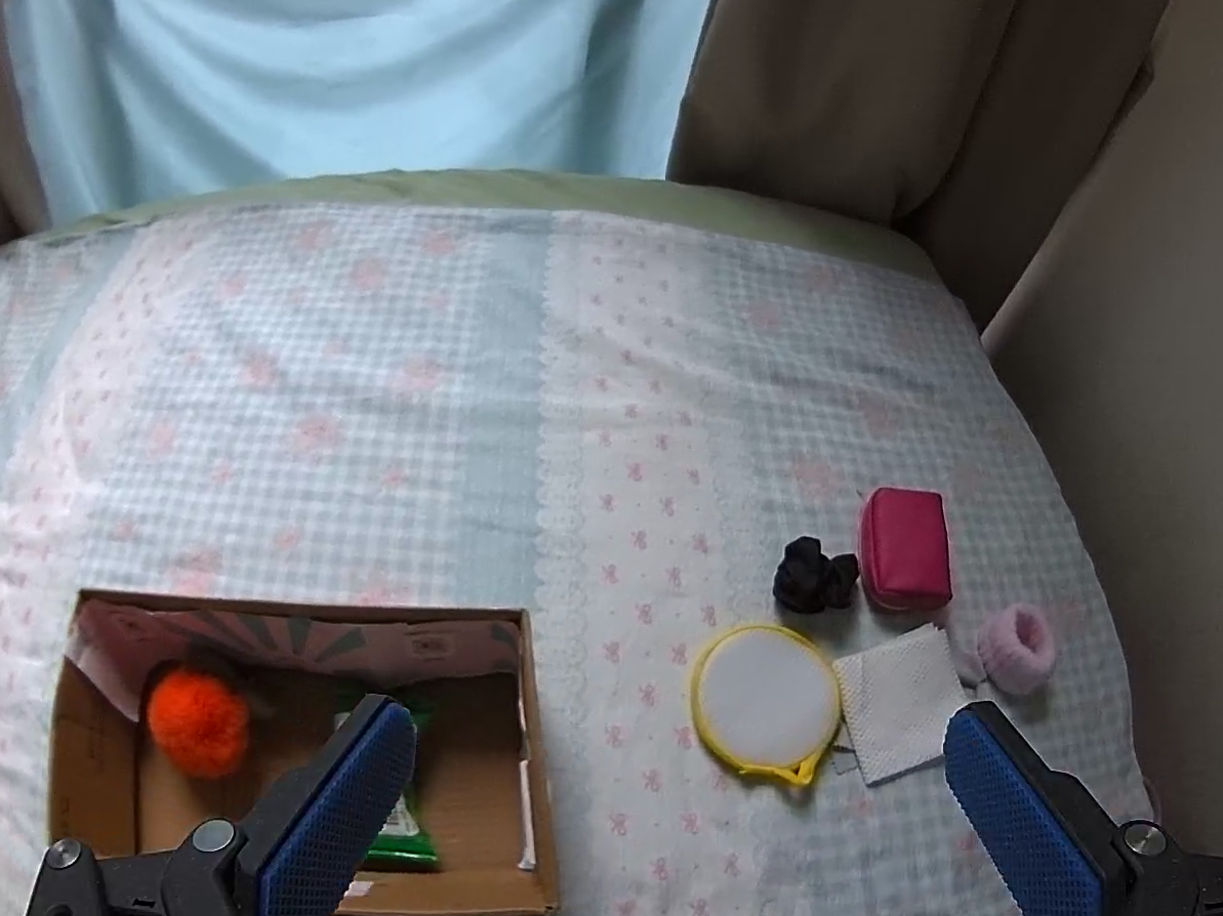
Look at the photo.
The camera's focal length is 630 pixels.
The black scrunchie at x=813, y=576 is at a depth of 45 cm.
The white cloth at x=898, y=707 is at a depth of 45 cm.
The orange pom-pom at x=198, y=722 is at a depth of 29 cm.
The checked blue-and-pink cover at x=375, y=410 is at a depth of 50 cm.
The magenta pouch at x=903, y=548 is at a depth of 48 cm.
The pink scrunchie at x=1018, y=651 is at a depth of 45 cm.
